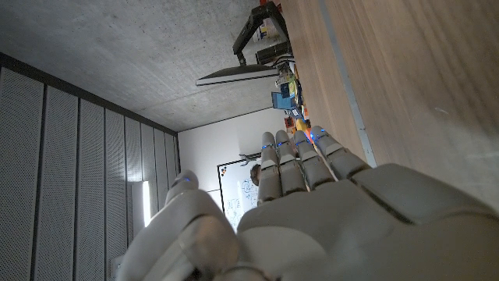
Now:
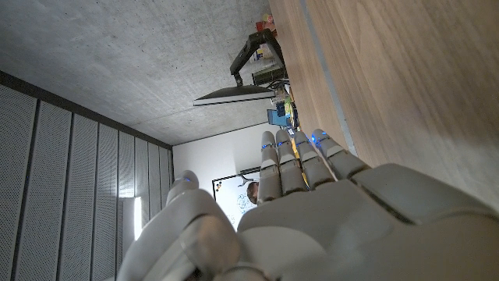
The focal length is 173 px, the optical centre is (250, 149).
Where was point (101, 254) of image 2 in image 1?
[114, 234]
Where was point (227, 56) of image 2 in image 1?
[230, 36]
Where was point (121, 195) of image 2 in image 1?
[129, 180]
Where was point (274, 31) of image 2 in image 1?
[278, 6]
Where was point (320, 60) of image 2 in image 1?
[323, 18]
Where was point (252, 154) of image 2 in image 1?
[256, 139]
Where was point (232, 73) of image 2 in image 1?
[235, 53]
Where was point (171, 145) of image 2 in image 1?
[176, 131]
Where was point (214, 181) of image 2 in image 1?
[218, 166]
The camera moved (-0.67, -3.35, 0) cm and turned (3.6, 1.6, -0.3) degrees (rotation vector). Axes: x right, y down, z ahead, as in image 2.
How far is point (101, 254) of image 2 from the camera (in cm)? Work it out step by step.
In image 1: (114, 234)
Lens distortion: small, but non-square pixels can throw off triangulation
Depth ≈ 142.2 cm
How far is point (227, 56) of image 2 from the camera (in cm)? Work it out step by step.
In image 1: (230, 36)
Lens distortion: small, but non-square pixels can throw off triangulation
Depth ≈ 127.8 cm
